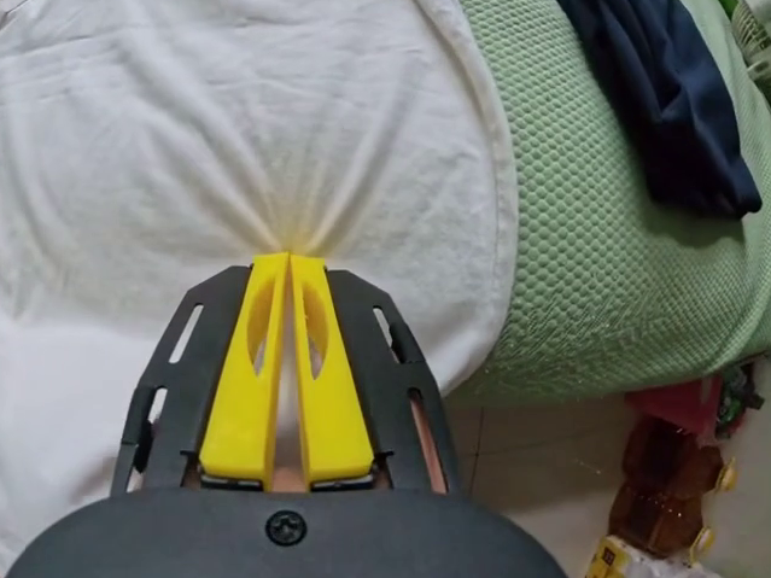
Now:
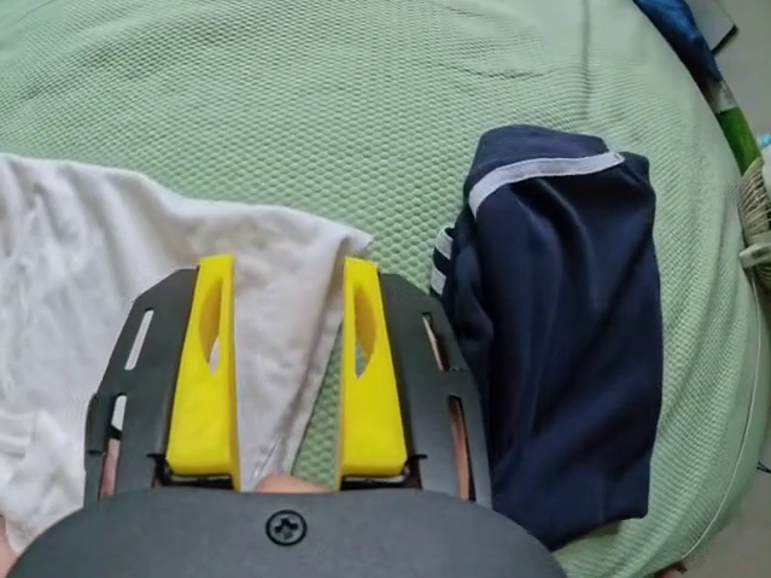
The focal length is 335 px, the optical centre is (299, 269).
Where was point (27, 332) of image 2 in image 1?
[142, 39]
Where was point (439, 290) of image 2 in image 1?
out of view
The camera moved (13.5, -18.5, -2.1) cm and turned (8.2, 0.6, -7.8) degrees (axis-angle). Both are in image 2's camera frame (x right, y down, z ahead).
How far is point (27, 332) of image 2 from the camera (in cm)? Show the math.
Match in image 1: (142, 39)
Lens distortion: too large to triangulate
Depth ≈ 21.5 cm
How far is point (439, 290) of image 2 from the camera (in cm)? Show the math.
Match in image 1: out of view, so can't triangulate
Depth ≈ 20.4 cm
